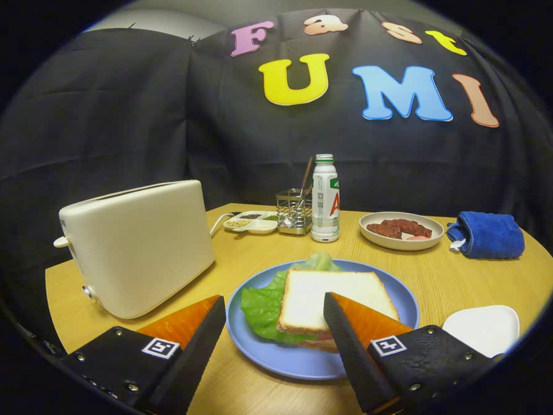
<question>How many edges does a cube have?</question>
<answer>12 edges</answer>
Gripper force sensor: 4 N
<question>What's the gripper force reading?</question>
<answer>4 N</answer>
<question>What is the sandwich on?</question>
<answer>The sandwich is on a blue plate.</answer>
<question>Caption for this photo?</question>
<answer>Robot gripper reaching towards a sandwich</answer>
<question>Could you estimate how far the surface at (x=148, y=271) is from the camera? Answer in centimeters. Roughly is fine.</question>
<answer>Close to 21 centimetres.</answer>
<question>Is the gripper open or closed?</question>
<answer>It's open.</answer>
